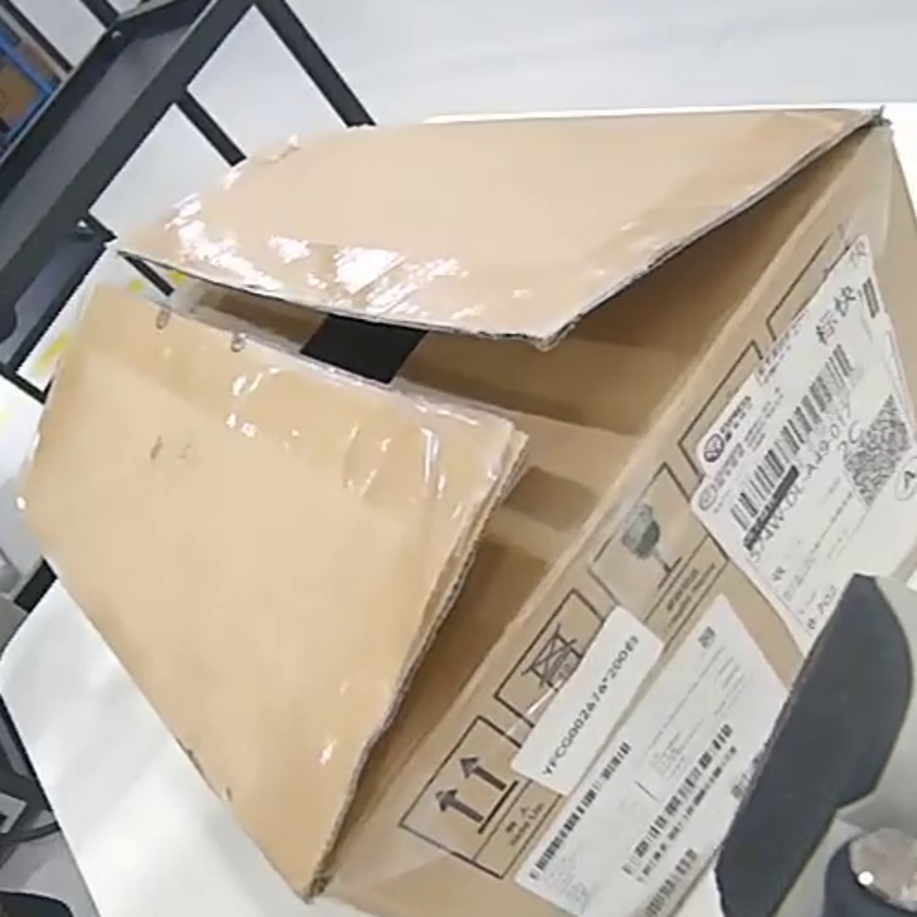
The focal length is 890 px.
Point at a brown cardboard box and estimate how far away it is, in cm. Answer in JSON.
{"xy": [477, 626], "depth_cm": 21.7}
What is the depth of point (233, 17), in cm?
80.6
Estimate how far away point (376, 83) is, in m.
2.496
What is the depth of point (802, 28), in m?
1.539
